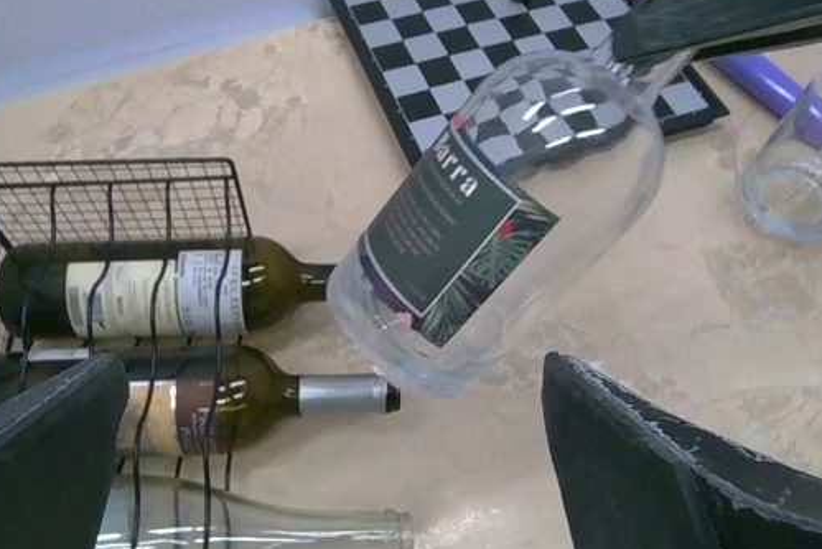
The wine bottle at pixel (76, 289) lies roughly 402 mm from the fingertips.
